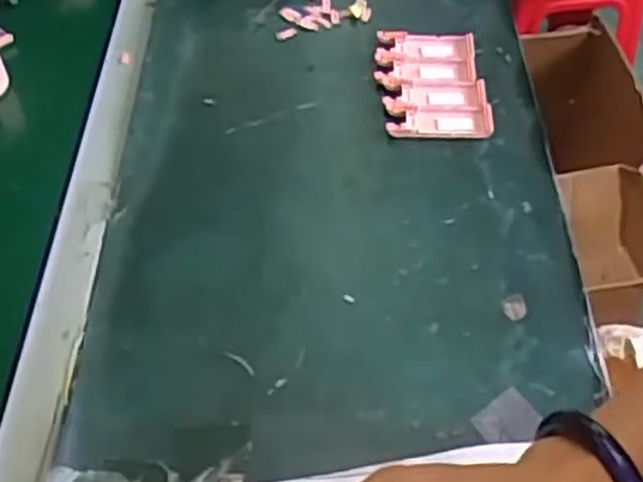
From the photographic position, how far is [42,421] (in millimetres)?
602

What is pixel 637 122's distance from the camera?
1513 millimetres

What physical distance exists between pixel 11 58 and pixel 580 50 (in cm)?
84.3

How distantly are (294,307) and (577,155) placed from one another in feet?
3.412

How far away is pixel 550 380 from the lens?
0.615 meters

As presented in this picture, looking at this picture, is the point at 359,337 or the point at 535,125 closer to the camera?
the point at 359,337

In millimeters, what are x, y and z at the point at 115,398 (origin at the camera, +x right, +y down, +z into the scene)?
(-149, 115, 625)

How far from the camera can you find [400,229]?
0.711 metres

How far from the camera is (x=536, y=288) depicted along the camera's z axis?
0.668 m

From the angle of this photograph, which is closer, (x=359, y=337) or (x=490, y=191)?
(x=359, y=337)

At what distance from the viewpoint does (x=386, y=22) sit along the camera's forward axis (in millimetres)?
885

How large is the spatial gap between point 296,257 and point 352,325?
0.270ft

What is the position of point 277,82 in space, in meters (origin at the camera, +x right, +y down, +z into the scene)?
(-0.044, -0.163, 0.834)

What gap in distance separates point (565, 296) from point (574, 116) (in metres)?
0.869

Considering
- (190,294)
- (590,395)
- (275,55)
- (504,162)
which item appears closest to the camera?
(590,395)

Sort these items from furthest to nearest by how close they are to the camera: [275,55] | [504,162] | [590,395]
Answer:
[275,55] > [504,162] > [590,395]

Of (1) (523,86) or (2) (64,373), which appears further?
(1) (523,86)

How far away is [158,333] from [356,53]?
37.3 centimetres

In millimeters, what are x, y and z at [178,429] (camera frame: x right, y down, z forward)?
(-101, 135, 608)

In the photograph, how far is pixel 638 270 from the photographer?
3.734 feet

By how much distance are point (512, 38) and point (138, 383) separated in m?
0.541

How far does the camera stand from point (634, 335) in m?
0.841

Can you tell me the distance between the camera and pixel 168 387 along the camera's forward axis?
24.78 inches
